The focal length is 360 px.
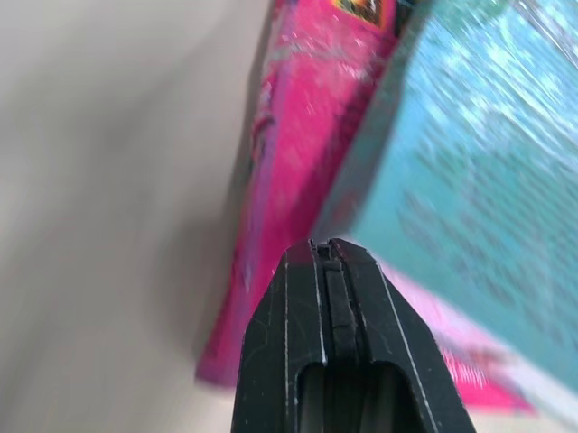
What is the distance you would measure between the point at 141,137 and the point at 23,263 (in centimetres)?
6.6

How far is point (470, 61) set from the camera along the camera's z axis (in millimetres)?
149

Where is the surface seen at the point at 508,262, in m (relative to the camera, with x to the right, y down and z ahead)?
(0.077, 0.016, 0.120)

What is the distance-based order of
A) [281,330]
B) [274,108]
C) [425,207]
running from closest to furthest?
1. [281,330]
2. [425,207]
3. [274,108]

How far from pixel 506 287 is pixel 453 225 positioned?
0.028 metres

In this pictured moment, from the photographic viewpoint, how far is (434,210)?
113mm

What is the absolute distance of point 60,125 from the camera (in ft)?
0.457

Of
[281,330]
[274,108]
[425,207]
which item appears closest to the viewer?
[281,330]

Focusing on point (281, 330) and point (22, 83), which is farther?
point (22, 83)

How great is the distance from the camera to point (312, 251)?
82mm

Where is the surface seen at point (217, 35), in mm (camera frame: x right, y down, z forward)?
(-35, -94, 182)

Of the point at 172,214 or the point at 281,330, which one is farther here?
the point at 172,214

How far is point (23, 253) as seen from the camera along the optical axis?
124mm

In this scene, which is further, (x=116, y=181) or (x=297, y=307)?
(x=116, y=181)

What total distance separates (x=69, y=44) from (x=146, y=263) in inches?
3.92

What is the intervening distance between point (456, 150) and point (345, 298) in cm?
8.9

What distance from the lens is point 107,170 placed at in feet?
0.468

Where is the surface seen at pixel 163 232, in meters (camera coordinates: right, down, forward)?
(-0.049, 0.006, 0.145)

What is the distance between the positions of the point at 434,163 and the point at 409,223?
0.093 feet

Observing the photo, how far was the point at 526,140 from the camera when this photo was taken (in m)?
0.147

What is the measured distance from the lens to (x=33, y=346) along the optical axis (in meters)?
0.118

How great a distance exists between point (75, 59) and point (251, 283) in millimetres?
122

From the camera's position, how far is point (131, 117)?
0.153m
